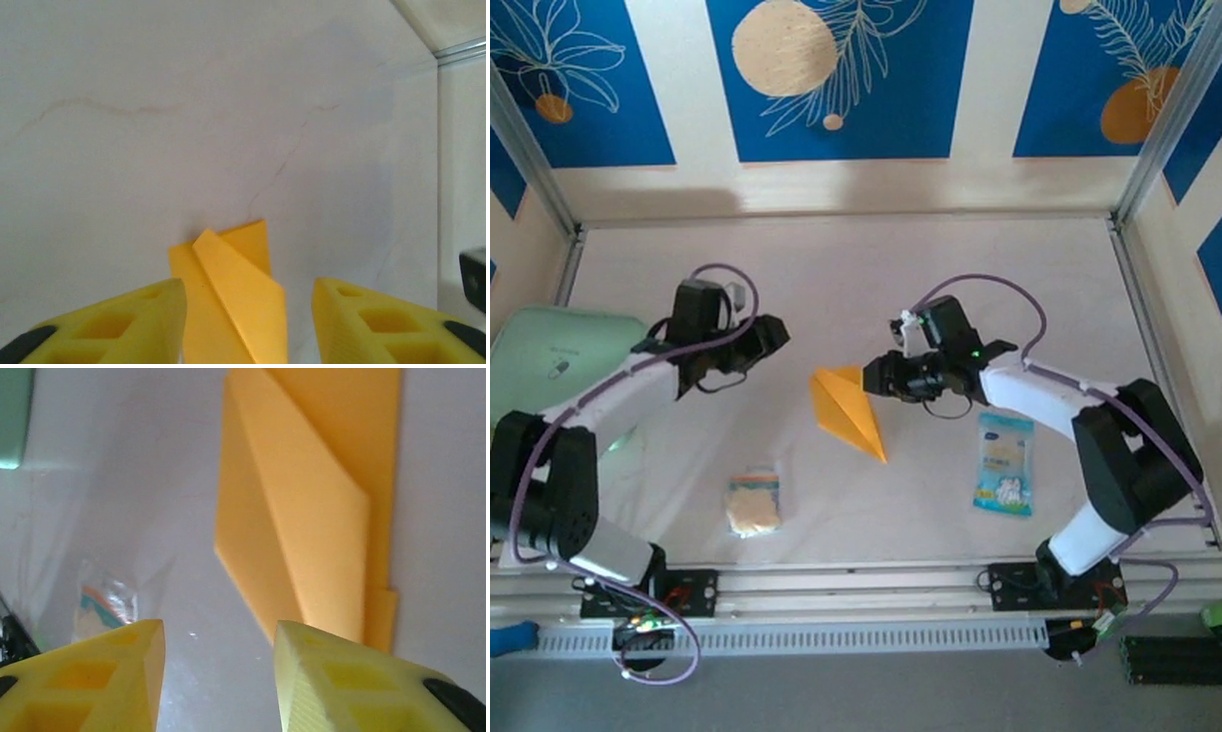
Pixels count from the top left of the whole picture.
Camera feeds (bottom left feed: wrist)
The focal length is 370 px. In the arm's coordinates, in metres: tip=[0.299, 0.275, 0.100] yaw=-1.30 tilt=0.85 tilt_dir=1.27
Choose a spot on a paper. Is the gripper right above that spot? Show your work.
Paper: at (311, 505)
Where the gripper would land: (357, 579)
Gap right in the image ≈ -0.022 m
Gap up in the image ≈ 0.030 m
Image right, in the arm's axes = (cos(yaw), sin(yaw)) = (cos(-1.30), sin(-1.30)) = (0.267, -0.964)
Image up, in the arm's axes = (-sin(yaw), cos(yaw)) = (0.964, 0.267)
Move = gap right × image right + gap up × image up = -0.022 × (0.267, -0.964) + 0.030 × (0.964, 0.267) = (0.023, 0.029) m
Goal = tip + move = (0.299, 0.275) + (0.023, 0.029) = (0.322, 0.304) m
Distance to move = √(0.023² + 0.029²) = 0.037 m
Lined up (within 0.02 m)? 0.037 ≥ 0.02, so no
